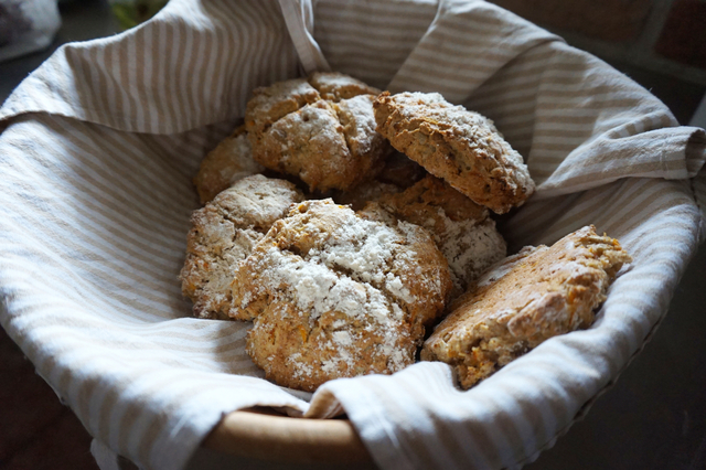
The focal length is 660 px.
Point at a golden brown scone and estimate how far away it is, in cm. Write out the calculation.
Position in the image: (339, 295)
Opposite edges: (250, 314), (447, 268)
Apparent span = sqrt((447 - 250)^2 + (314 - 268)^2) = 202 px
Actual span: about 7.8 cm
Depth = focal length * actual span / apparent span = 660 * 7.8 / 202 = 25.5 cm
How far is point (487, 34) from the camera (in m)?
0.323
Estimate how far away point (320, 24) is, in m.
0.347
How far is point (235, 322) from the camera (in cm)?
27.0
